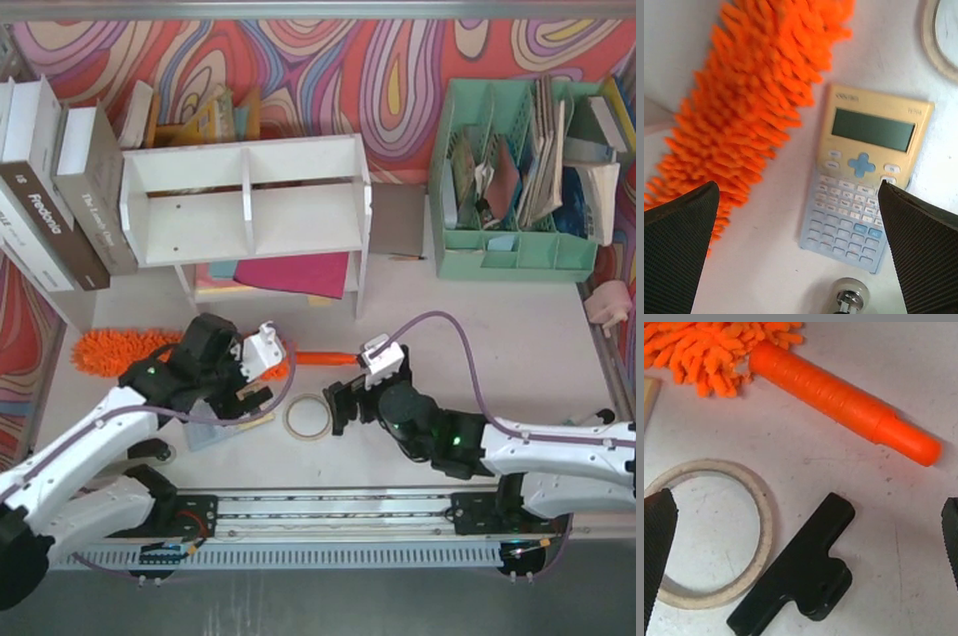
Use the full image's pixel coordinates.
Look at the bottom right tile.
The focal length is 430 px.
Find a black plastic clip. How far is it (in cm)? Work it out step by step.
Location: (792, 569)
Opposite edges: (778, 557), (836, 604)
Apparent size = sqrt((836 - 778)**2 + (604 - 557)**2) = 75 px
Actual size ~ 4.3 cm
Depth = focal length * actual size / apparent size = 430 * 4.3 / 75 = 24.7 cm
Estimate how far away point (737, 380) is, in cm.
30.3
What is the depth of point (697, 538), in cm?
27.2
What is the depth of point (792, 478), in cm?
28.3
